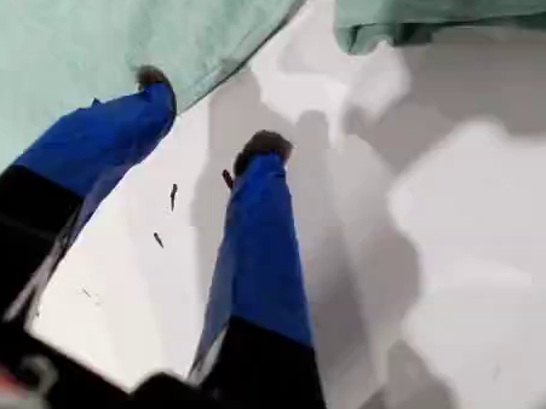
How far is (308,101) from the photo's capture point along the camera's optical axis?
0.656 ft

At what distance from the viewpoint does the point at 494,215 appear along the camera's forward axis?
0.600ft

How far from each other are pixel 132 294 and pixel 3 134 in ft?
0.30

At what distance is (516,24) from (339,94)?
54mm

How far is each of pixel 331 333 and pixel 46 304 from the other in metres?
0.12

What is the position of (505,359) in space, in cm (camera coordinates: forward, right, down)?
(18.6, 7.0, 4.7)

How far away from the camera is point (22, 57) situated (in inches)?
9.51

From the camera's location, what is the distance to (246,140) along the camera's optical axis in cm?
21.0

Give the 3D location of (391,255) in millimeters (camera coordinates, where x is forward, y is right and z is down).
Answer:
(195, 38, 17)

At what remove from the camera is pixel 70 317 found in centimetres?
24.6

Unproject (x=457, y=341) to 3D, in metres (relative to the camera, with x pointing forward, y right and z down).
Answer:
(0.190, 0.057, 0.043)

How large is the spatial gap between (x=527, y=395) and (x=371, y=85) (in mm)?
105

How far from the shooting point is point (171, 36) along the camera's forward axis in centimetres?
21.3

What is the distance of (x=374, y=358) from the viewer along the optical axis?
0.657 ft

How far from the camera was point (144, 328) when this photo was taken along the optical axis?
0.23 meters

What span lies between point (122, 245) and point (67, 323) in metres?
0.05

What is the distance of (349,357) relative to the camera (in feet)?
0.67

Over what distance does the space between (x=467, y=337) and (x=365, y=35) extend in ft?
0.32
